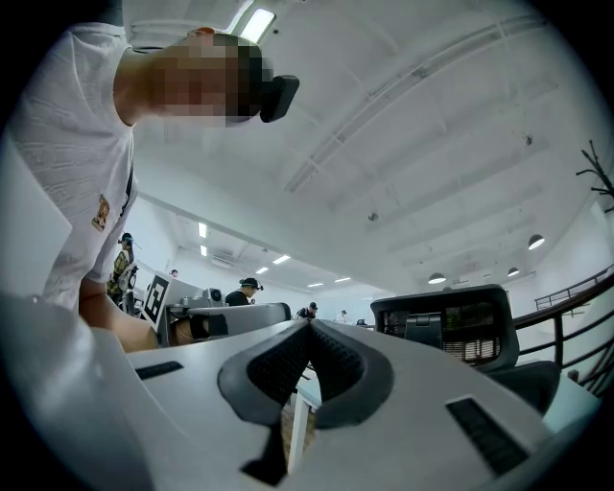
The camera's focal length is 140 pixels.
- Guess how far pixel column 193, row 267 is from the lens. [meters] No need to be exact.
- Around 5.64 meters.
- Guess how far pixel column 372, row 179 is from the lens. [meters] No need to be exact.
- Around 2.76 meters.
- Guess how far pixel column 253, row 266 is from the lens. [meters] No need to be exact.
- Around 6.42 meters.
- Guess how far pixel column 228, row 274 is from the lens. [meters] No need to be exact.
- Around 6.45 meters.
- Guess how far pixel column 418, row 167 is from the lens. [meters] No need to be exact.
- Around 2.33 meters.
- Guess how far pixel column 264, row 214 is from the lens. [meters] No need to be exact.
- Around 2.80 meters.
